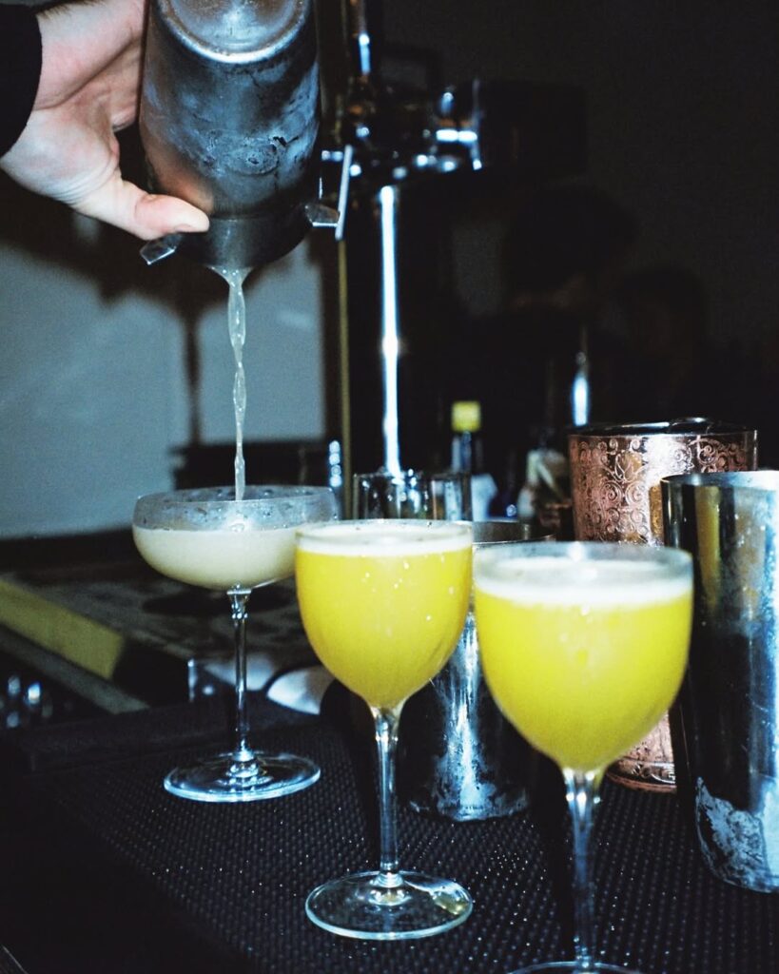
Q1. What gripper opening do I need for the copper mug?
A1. about 80 millimetres

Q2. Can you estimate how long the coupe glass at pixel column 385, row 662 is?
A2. about 160 millimetres

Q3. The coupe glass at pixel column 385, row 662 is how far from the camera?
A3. about 663 millimetres

